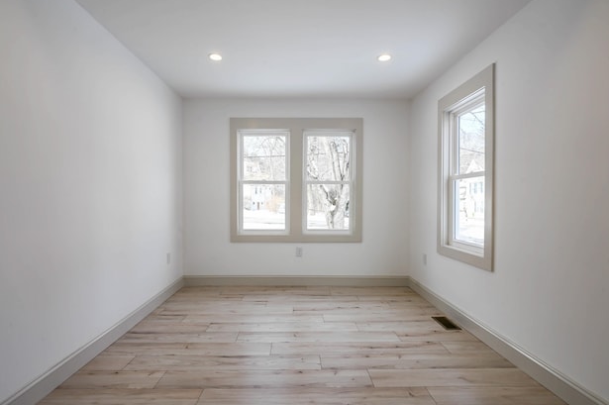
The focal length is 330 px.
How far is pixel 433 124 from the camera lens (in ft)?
12.4

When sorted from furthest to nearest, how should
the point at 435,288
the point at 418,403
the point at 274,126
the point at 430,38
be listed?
the point at 274,126
the point at 435,288
the point at 430,38
the point at 418,403

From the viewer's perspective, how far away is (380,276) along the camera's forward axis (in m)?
4.49

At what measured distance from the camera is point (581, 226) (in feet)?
6.14

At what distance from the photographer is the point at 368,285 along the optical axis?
4.47 metres

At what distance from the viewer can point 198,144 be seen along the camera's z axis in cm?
441

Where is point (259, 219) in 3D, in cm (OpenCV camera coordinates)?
(-62, 23, 459)

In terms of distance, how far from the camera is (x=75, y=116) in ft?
7.41

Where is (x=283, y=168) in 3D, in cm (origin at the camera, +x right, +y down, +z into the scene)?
(-29, -47, 458)

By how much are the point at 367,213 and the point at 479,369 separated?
2.43m

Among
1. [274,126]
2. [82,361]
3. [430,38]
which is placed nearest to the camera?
[82,361]

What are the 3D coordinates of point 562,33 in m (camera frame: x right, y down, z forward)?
(1.55, -1.02, 2.00)

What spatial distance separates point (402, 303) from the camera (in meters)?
3.77

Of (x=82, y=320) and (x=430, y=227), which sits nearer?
(x=82, y=320)

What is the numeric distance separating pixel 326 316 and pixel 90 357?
2011 mm

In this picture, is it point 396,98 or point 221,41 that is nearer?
point 221,41

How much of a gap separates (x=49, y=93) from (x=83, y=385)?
1.84 metres

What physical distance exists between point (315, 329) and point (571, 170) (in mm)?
2239

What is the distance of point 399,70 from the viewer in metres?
3.45

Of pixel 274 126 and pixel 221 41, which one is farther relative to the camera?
pixel 274 126

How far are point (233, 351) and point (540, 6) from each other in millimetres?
3228

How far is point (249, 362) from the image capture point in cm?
237

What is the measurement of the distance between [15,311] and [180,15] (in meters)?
2.16
